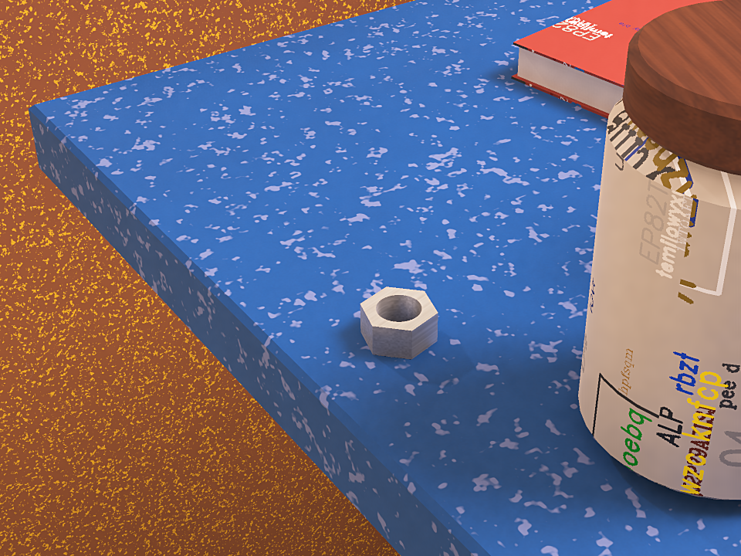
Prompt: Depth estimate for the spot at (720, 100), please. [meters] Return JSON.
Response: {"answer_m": 0.244}

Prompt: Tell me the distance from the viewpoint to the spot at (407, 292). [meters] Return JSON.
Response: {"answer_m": 0.354}

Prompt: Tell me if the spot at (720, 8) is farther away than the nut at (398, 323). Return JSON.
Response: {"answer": false}

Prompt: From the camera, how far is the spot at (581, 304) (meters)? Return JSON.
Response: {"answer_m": 0.366}

